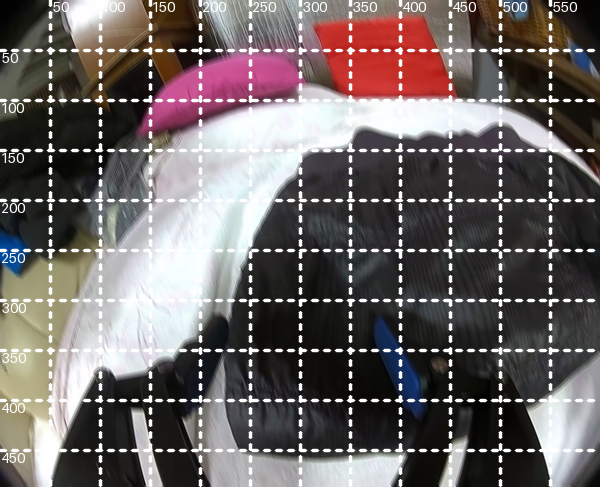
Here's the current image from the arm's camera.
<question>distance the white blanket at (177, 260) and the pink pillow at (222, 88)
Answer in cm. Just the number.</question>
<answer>34.3</answer>
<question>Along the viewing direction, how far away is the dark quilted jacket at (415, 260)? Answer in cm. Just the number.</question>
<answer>13.1</answer>
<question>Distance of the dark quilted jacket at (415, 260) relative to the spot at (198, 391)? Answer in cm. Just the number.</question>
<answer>13.2</answer>
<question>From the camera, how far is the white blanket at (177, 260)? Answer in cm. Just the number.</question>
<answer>27.9</answer>
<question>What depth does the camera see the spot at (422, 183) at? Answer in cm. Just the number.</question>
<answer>15.7</answer>
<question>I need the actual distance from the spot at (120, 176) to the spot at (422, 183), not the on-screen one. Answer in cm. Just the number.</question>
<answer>55.0</answer>
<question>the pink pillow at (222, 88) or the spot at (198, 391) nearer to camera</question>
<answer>spot at (198, 391)</answer>
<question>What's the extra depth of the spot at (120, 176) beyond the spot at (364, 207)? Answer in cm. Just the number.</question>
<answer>22.1</answer>
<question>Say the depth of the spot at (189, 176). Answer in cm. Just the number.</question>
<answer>47.5</answer>
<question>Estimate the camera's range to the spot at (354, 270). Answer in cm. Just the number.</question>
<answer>14.7</answer>
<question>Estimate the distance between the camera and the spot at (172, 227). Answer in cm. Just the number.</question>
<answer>34.2</answer>
